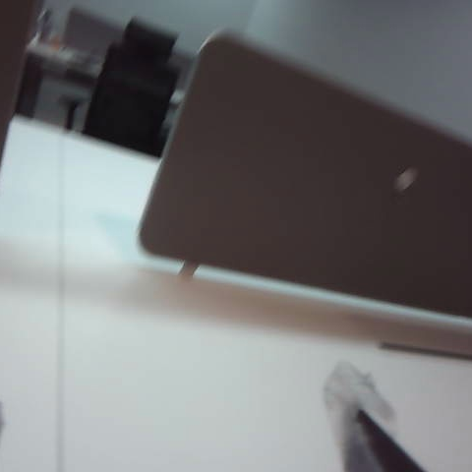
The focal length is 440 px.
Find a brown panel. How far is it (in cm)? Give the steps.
Position in the image: (310, 215)
Edges: (324, 288), (369, 100)
Span in the image = √((369 - 324)² + (288 - 100)²) = 193 px
True span ≈ 33.6 cm
Depth = focal length × true span / span in the image = 440 × 33.6 / 193 = 76.6 cm
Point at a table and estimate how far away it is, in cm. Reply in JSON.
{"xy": [181, 364], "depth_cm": 51.9}
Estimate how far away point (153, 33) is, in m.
2.783
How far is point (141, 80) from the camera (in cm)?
282.9
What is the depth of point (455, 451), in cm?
55.4
